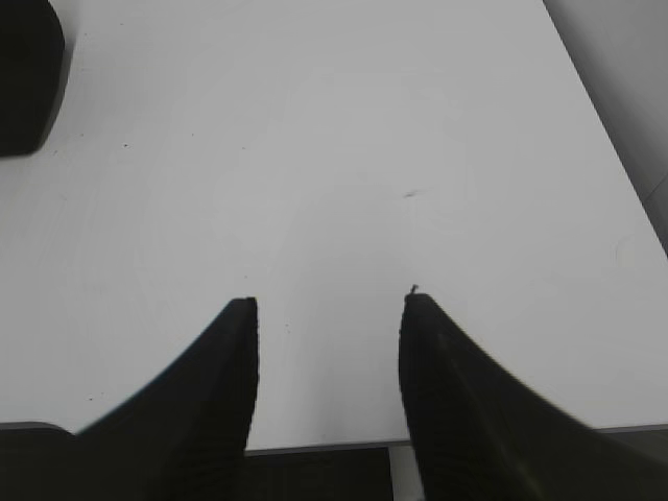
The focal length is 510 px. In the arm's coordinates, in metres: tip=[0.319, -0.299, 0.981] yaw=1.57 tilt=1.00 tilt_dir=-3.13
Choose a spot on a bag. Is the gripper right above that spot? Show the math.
Bag: at (26, 74)
Spot straight below the gripper: (331, 467)
Error right in the image: about -0.224 m
Error up in the image: about 0.269 m
Image right, in the arm's axes = (cos(yaw), sin(yaw)) = (cos(1.57), sin(1.57)) = (0.001, 1.000)
Image up, in the arm's axes = (-sin(yaw), cos(yaw)) = (-1.000, 0.001)
Move = error right * image right + error up * image up = -0.224 * (0.001, 1.000) + 0.269 * (-1.000, 0.001) = (-0.269, -0.224) m
New position = tip + move = (0.319, -0.299) + (-0.269, -0.224) = (0.050, -0.523) m
Length of the move = sqrt((-0.269)^2 + (-0.224)^2) = 0.350 m
Lined up (within 0.02 m)? 0.350 >= 0.02, so no
